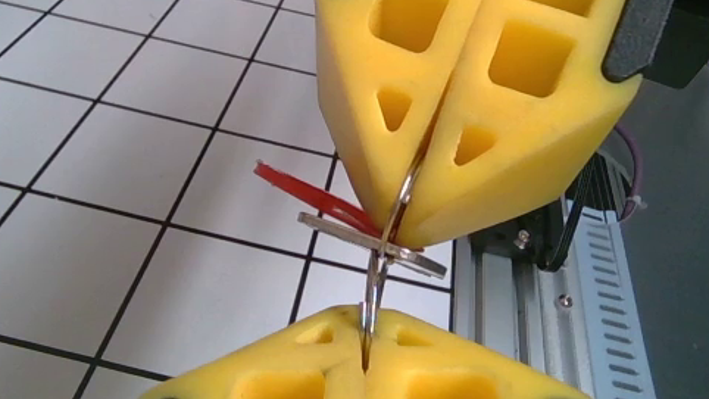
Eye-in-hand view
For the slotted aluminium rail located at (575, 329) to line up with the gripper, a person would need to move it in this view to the left.
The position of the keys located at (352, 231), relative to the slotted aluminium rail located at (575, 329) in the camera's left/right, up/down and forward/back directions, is 149 mm left, 120 mm up and 298 mm back.
